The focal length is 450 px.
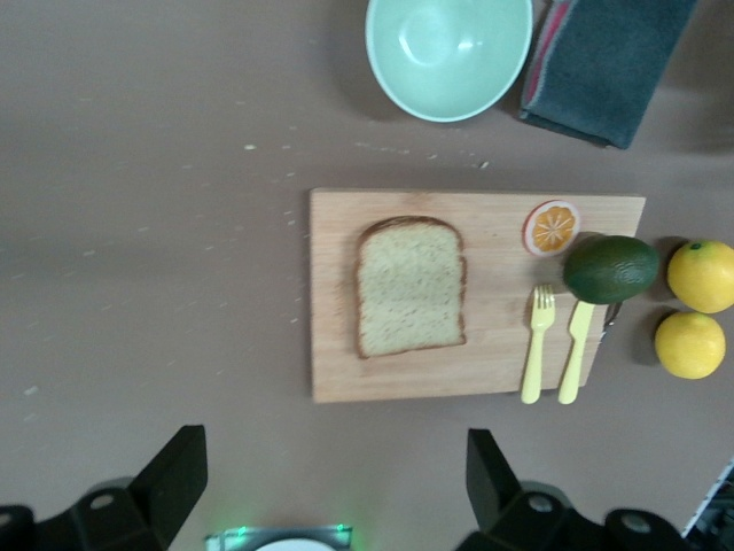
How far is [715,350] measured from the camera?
480mm

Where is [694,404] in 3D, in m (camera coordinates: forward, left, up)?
(0.600, -0.443, -0.174)

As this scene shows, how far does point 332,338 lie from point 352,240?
0.356 ft

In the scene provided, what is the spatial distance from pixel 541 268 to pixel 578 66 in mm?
188

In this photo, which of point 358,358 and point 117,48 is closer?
point 117,48

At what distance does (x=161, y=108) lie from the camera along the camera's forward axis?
0.355 m

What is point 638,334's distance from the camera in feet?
1.740

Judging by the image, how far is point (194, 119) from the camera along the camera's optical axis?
0.362 m

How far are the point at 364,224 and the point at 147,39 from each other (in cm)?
22.3

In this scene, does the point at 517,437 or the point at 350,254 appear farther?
the point at 517,437

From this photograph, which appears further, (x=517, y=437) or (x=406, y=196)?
(x=517, y=437)

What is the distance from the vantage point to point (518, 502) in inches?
4.16

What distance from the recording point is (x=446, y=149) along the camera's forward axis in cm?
40.2

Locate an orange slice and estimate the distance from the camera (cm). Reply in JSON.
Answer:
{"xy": [551, 227], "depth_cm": 42.9}

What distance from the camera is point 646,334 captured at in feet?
1.745

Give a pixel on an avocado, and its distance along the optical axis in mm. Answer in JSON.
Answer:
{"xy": [609, 266], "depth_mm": 398}

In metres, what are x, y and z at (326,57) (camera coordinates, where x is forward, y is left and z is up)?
(0.355, 0.035, 0.177)

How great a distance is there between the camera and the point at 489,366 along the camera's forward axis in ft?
1.652

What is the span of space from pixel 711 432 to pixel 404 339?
516 millimetres
